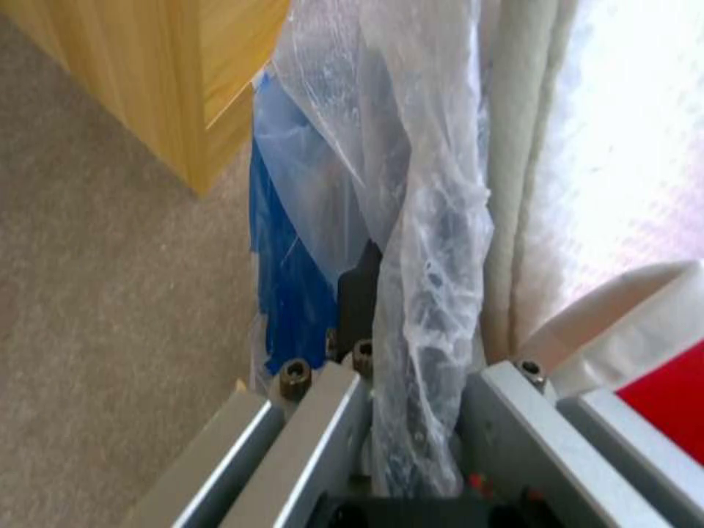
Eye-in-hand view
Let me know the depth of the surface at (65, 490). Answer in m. 0.342 metres.
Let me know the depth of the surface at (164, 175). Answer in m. 0.473 metres.
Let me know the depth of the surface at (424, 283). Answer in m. 0.093 metres.
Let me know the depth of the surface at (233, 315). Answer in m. 0.445 metres.
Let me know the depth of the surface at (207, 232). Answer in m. 0.468 metres.
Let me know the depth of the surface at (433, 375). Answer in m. 0.093 metres.
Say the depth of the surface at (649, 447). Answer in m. 0.073 metres.
